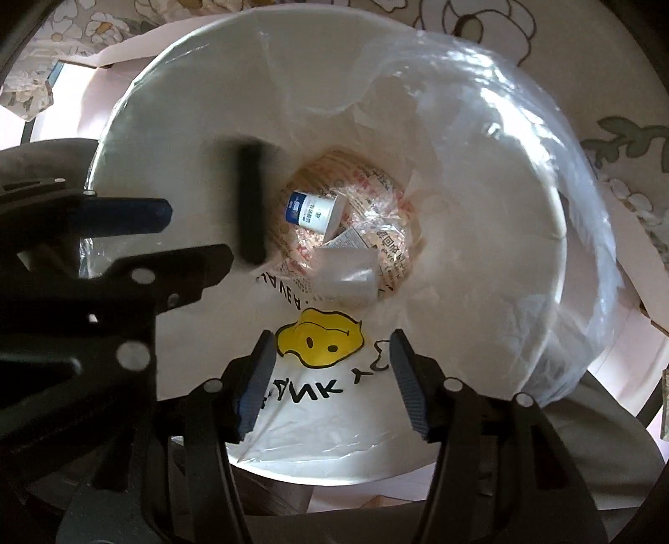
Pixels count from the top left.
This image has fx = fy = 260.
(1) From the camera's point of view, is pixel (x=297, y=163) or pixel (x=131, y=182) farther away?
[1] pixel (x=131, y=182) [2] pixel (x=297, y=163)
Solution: [2]
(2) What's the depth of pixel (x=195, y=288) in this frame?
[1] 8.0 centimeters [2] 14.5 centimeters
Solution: [1]
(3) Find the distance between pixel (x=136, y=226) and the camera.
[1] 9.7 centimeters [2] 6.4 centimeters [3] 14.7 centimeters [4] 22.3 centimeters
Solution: [1]
